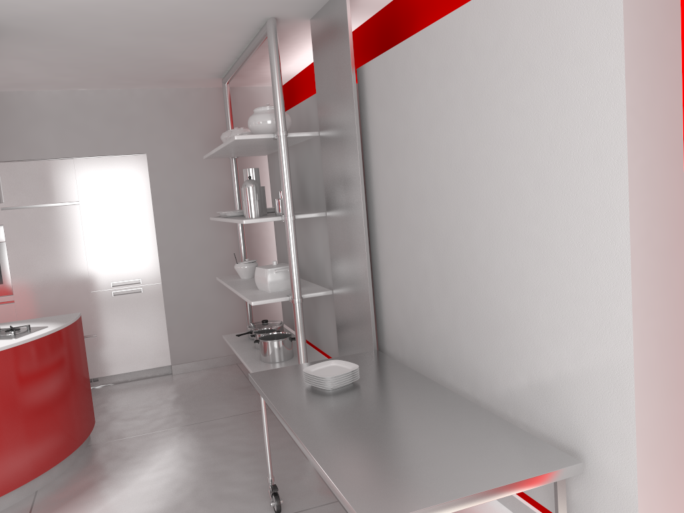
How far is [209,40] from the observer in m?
3.85

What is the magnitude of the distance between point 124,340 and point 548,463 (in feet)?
14.4

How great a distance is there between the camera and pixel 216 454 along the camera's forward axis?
368 cm

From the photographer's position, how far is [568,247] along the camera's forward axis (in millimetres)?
1816

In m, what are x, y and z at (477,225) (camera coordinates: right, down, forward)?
(0.52, -0.12, 2.27)

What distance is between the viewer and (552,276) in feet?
6.24

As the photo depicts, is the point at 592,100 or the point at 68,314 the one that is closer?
the point at 592,100

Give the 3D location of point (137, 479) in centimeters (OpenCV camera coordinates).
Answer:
(-118, 129, 343)

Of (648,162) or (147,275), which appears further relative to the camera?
(147,275)

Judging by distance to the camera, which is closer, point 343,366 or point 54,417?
point 343,366

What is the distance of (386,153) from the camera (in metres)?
2.95

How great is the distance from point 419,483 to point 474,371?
76cm

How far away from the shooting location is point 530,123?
6.28 ft

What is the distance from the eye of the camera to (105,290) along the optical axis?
17.2 feet

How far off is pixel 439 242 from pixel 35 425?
2518 millimetres

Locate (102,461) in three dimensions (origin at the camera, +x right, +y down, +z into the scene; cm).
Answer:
(-150, 129, 371)

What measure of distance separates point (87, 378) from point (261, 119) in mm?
2116

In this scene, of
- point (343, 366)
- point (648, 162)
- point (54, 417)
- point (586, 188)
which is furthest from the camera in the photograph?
point (54, 417)

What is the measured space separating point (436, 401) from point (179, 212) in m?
3.69

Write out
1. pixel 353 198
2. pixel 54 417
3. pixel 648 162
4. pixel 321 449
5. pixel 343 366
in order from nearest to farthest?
pixel 648 162 → pixel 321 449 → pixel 343 366 → pixel 353 198 → pixel 54 417

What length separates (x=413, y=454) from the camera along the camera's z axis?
1.94 meters

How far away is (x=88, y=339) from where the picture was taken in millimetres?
5228

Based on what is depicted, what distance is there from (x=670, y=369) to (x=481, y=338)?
0.76m
